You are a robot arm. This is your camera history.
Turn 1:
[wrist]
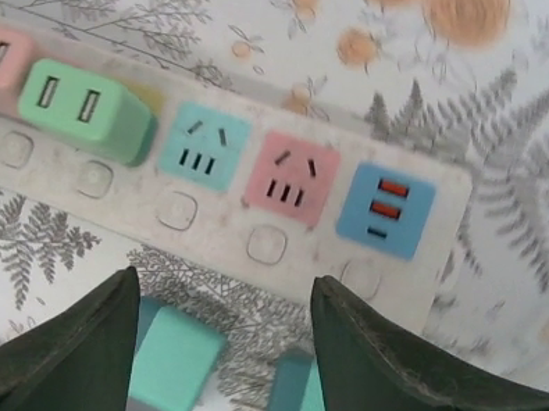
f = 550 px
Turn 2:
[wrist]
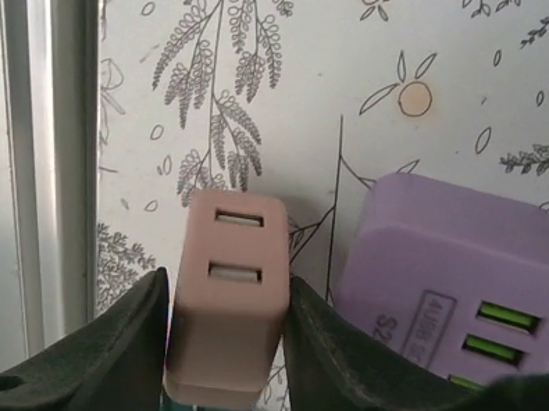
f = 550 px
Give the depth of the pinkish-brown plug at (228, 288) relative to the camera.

In camera coordinates, the pinkish-brown plug at (228, 288) has a depth of 0.122 meters.

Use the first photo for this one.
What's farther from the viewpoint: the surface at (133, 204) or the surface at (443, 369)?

As for the surface at (133, 204) and the surface at (443, 369), the farther away is the surface at (133, 204).

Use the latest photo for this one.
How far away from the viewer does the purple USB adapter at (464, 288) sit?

The z-distance from the camera to the purple USB adapter at (464, 288) is 0.118 meters.

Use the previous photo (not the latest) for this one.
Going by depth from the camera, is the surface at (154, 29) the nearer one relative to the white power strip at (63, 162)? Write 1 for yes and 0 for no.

0

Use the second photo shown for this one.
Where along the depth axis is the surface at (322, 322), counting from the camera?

The surface at (322, 322) appears at a camera distance of 0.105 meters.

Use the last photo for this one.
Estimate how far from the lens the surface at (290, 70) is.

From the look of it, the surface at (290, 70) is 0.143 meters from the camera.

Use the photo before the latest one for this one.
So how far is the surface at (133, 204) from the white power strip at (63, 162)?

Taking depth into account, the surface at (133, 204) and the white power strip at (63, 162) are 0.040 meters apart.

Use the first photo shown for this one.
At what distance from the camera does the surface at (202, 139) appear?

The camera sees the surface at (202, 139) at a depth of 0.243 meters.

